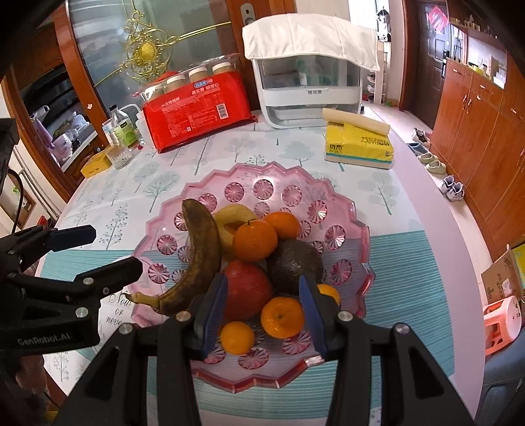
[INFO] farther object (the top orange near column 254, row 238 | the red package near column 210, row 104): the red package
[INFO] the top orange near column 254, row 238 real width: 44 millimetres
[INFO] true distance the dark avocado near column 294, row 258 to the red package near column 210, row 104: 462 millimetres
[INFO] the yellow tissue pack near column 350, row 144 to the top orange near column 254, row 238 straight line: 263 millimetres
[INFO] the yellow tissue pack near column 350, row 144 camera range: 315 millimetres
